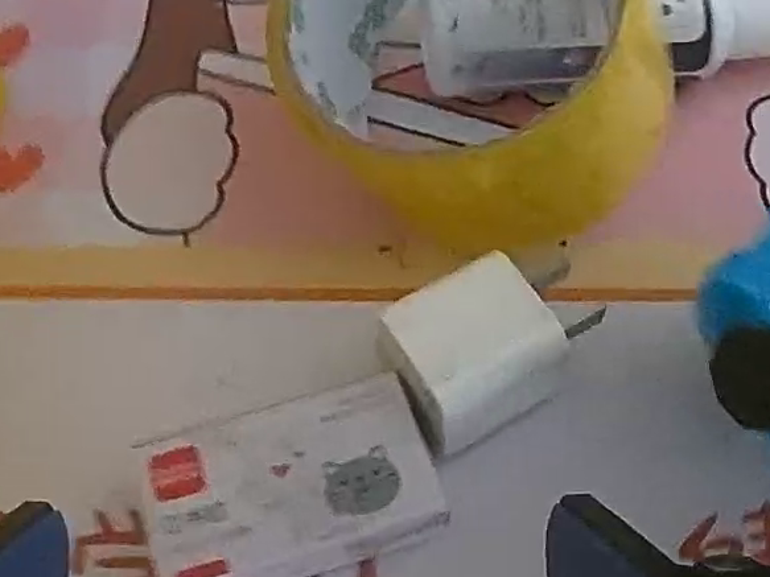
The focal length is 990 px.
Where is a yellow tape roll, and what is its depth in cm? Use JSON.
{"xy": [495, 173], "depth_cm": 17.8}
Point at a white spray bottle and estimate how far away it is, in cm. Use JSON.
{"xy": [746, 15], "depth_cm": 22.0}
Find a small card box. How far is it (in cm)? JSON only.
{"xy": [297, 510], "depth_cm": 17.3}
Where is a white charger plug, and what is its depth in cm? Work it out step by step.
Location: (476, 365)
Edge pixels: (406, 388), (556, 310)
Size in pixels = sqrt((556 - 406)**2 + (388 - 310)**2) = 169 px
Physical size ~ 3.1 cm
Depth = focal length * physical size / size in pixels = 990 * 3.1 / 169 = 18.2 cm
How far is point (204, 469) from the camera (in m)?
0.178
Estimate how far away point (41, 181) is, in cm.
23.9
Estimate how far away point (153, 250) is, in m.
0.225
